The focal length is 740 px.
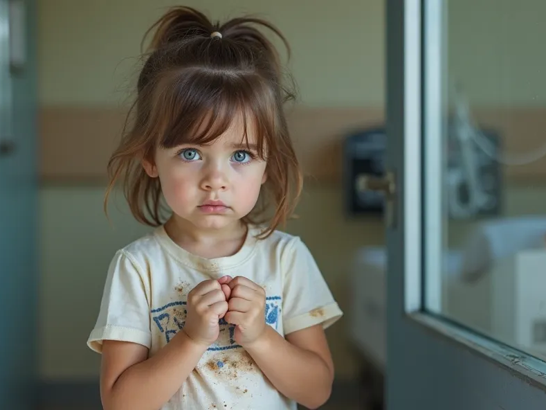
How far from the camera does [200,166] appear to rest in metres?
0.85

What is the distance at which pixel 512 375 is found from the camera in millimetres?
870

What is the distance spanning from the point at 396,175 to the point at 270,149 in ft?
1.49

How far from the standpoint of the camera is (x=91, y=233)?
6.38ft

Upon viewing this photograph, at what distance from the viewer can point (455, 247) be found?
1845 mm

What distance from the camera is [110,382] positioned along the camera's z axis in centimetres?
87

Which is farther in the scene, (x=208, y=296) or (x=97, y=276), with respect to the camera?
(x=97, y=276)

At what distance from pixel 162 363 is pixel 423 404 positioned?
0.50 metres

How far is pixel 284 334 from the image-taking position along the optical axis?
3.15 feet

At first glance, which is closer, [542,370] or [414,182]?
[542,370]

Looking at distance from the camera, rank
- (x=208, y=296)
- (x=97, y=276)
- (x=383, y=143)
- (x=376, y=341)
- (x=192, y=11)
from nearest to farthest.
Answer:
(x=208, y=296), (x=192, y=11), (x=97, y=276), (x=376, y=341), (x=383, y=143)

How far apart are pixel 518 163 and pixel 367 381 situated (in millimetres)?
1024

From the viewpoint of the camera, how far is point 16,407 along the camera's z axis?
247 cm

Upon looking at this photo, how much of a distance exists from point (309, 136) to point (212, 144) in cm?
186

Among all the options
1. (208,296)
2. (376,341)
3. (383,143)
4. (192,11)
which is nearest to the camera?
(208,296)

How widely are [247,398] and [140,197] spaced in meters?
0.32

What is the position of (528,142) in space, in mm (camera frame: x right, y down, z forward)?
(710, -174, 2041)

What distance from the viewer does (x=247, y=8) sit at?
1.26 metres

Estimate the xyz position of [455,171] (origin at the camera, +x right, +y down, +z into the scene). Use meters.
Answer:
(0.57, -0.11, 2.30)

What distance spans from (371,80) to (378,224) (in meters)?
0.55

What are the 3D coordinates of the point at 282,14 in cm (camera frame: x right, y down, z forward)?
(2, -37, 142)

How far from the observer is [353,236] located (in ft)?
9.16

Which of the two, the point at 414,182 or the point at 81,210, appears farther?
the point at 81,210
